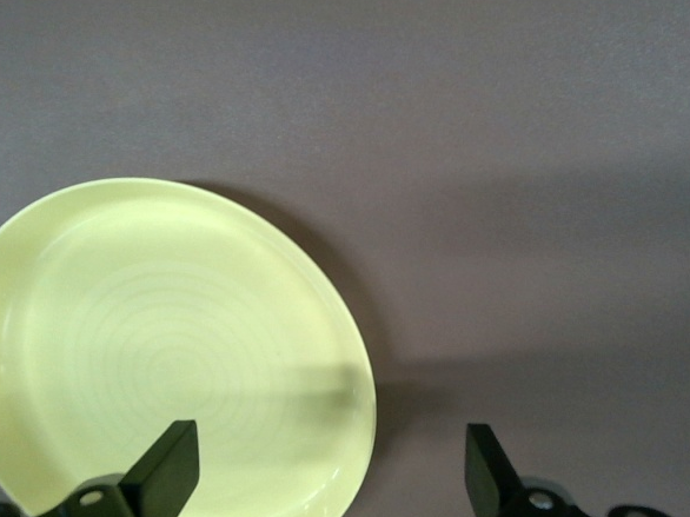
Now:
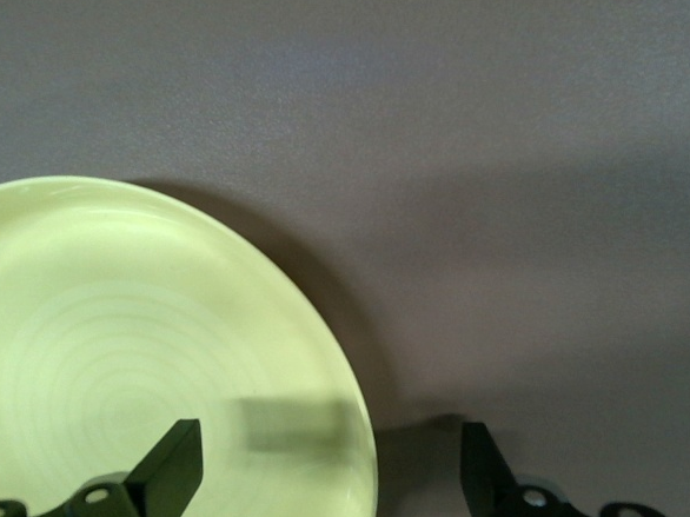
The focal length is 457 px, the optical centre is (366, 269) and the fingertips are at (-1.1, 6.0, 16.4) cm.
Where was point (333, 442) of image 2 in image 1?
[340, 399]
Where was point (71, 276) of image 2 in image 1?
[129, 255]
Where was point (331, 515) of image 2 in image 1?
[334, 459]
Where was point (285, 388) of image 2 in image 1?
[304, 352]
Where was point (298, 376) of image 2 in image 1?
[315, 343]
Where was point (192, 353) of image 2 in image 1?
[228, 322]
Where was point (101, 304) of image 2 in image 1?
[154, 279]
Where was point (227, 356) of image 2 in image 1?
[257, 324]
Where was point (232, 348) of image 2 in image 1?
[262, 318]
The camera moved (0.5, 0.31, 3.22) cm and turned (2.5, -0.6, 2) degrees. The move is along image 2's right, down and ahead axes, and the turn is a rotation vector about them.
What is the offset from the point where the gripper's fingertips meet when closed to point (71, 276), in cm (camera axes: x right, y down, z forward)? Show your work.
Same point in image 1: (129, 255)
Lens distortion: small
Without the rotation = (129, 255) rotated by (-2.5, 0.6, -2) degrees = (135, 283)
Parallax in x = 135 - 71 = 64 px
Pixels from centre = 135 - 366 = -231 px
Depth = (focal length * move right - pixels from centre * move ahead) / parallax = (457 * 0.5 - (-231) * 3.22) / 64 = (228.5 - (-743.82)) / 64 = 972.32 / 64 = 15.2 cm
Right of the camera = (x - centre x) * depth / focal length = (71 - 366) * 15.2 / 457 = -9.8 cm
Down from the camera = (y - centre y) * depth / focal length = (276 - 269) * 15.2 / 457 = 0.2 cm
Offset = (right, down, depth) - fingertips = (-9.8, 0.2, 15.2) - (-1.1, 6.0, 16.4) = (-8.7, -5.8, -1.2) cm
Is that point where the fingertips would close? no
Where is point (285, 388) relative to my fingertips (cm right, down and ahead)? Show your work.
Same point in image 1: (304, 352)
Lens distortion: small
Without the rotation = (304, 352) rotated by (-2.5, 0.6, -2) degrees = (312, 375)
Parallax in x = 312 - 285 = 27 px
Pixels from centre = 312 - 366 = -54 px
Depth = (focal length * move right - pixels from centre * move ahead) / parallax = (457 * 0.5 - (-54) * 3.22) / 27 = (228.5 - (-173.88)) / 27 = 402.38 / 27 = 14.9 cm
Right of the camera = (x - centre x) * depth / focal length = (285 - 366) * 14.9 / 457 = -2.6 cm
Down from the camera = (y - centre y) * depth / focal length = (388 - 269) * 14.9 / 457 = 3.9 cm
Offset = (right, down, depth) - fingertips = (-2.6, 3.9, 14.9) - (-1.1, 6.0, 16.4) = (-1.5, -2.1, -1.5) cm
Is that point where the fingertips would close? no
